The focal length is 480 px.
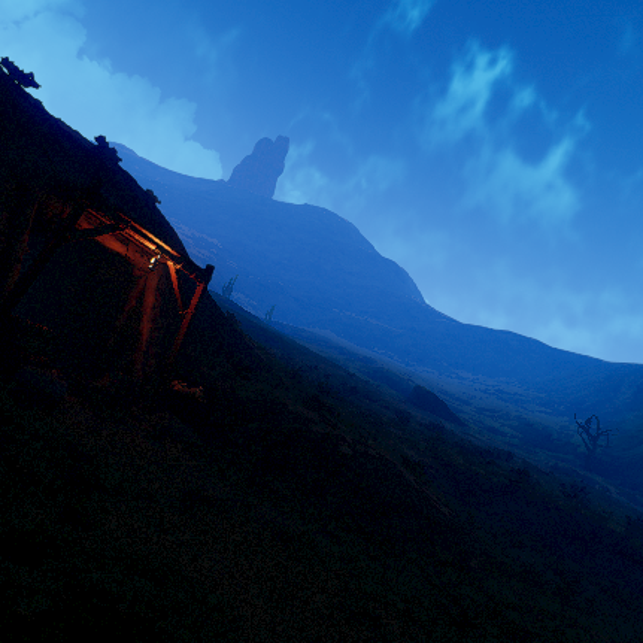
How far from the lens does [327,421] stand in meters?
16.0

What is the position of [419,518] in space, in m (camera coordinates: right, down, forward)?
(2.58, 5.35, 14.22)

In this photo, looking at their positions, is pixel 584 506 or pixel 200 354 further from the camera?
pixel 584 506

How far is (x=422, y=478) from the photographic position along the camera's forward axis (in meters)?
18.0

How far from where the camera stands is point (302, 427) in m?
14.9

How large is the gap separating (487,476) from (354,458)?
44.5ft

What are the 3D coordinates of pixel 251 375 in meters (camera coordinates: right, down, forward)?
(-2.87, 2.04, 18.83)

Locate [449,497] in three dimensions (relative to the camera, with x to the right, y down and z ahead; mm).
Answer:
(5186, 7261, 21712)

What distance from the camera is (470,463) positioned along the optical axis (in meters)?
26.4

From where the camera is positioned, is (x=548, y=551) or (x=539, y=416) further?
(x=539, y=416)

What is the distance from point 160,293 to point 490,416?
63.9 metres

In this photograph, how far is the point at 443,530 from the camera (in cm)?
1453

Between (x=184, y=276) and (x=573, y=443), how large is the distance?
202ft

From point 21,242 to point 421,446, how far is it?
20171mm

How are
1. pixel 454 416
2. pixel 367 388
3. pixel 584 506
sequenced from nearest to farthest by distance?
pixel 584 506 → pixel 367 388 → pixel 454 416

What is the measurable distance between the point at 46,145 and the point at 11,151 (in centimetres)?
251

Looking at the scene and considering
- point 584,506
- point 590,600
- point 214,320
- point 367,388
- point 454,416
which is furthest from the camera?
point 454,416

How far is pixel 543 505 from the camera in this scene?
2522 cm

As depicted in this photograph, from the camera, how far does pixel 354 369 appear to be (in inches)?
2642

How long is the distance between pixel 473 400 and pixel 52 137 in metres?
75.6

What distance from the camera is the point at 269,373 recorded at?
20.3 m

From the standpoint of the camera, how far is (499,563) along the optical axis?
15149 millimetres

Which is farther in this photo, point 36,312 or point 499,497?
point 499,497
